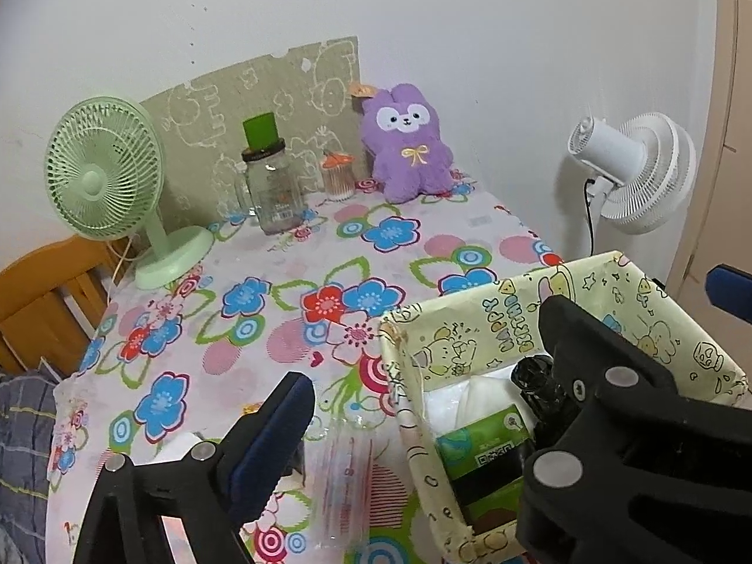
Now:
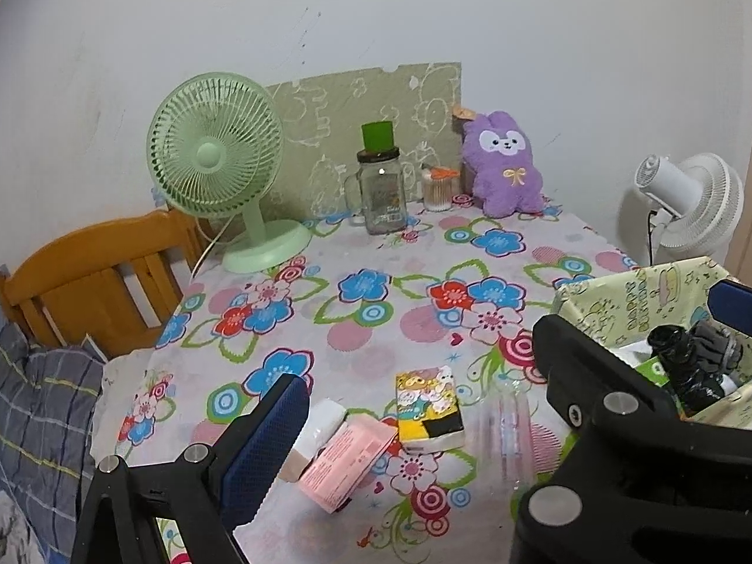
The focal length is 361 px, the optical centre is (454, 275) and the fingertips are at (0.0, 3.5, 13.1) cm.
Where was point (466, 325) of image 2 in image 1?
[330, 341]
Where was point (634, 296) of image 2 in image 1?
[500, 314]
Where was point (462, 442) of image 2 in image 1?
[302, 482]
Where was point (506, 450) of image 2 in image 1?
[335, 499]
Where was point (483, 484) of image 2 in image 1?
[315, 532]
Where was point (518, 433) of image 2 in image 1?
[351, 480]
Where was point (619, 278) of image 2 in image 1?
[474, 294]
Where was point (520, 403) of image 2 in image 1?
[357, 444]
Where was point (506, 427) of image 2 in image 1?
[339, 473]
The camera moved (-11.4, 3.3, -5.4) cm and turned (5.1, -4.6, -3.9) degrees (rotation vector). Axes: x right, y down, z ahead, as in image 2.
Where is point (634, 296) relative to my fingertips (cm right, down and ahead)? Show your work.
Match in image 1: (500, 314)
Lens distortion: too large to triangulate
Depth ≈ 29.9 cm
Right of the camera ≈ 16.4 cm
Down from the camera ≈ 1.9 cm
Offset = (right, down, depth) - fingertips = (16.4, 1.9, 29.9) - (0.0, 3.5, 13.1) = (16.4, -1.6, 16.8) cm
Is that point where the fingertips would close? no
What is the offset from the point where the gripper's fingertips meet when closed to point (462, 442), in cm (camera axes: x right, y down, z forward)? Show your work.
Match in image 1: (302, 482)
Lens distortion: too large to triangulate
Depth ≈ 26.6 cm
Right of the camera ≈ 0.6 cm
Down from the camera ≈ 13.2 cm
Offset = (right, down, depth) - fingertips = (0.6, 13.2, 26.6) - (0.0, 3.5, 13.1) = (0.6, 9.7, 13.5) cm
Is that point where the fingertips would close? no
